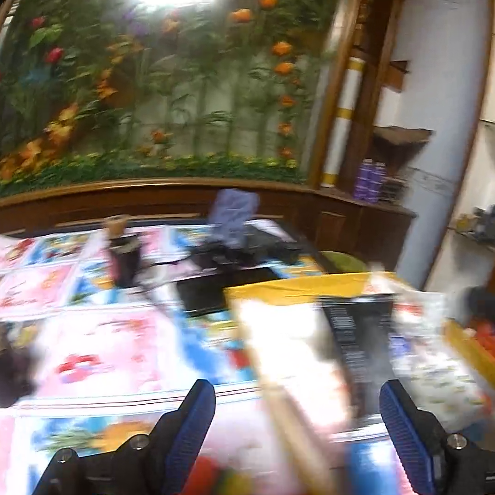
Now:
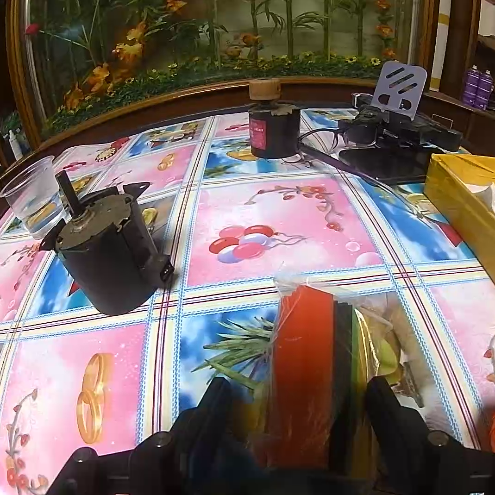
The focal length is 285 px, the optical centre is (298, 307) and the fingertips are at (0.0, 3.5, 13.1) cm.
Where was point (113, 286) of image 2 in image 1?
out of view
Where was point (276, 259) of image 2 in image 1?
[92, 383]
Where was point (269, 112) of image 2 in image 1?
[115, 250]
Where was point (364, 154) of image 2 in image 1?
[190, 284]
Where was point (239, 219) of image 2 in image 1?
[79, 347]
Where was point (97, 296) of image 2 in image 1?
out of view
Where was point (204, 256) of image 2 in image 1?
[52, 375]
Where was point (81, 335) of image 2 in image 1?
out of view
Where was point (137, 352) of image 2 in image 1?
[11, 433]
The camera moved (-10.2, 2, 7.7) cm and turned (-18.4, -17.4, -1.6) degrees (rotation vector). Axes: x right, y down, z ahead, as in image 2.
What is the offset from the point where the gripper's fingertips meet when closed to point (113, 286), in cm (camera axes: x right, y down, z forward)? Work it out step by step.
Match in image 1: out of view, so can't triangulate
Estimated depth ≈ 13.8 cm
Right of the camera ≈ -10.5 cm
Down from the camera ≈ -1.2 cm
Offset = (right, down, depth) - fingertips = (-10.5, -1.2, 13.8) - (0.0, 3.5, 13.1) = (-10.5, -4.7, 0.7) cm
Would closing now pinch that exact spot? no
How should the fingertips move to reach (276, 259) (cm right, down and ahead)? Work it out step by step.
Match in image 1: (92, 383)
Lens distortion: too large to triangulate
Estimated depth ≈ 18.2 cm
Right of the camera = (x - centre x) · depth / focal length = (276 - 298) · 18.2 / 285 = -1.4 cm
Down from the camera = (y - centre y) · depth / focal length = (259 - 307) · 18.2 / 285 = -3.1 cm
Offset = (right, down, depth) - fingertips = (-1.4, -3.1, 18.2) - (0.0, 3.5, 13.1) = (-1.4, -6.6, 5.1) cm
Would closing now pinch that exact spot? no
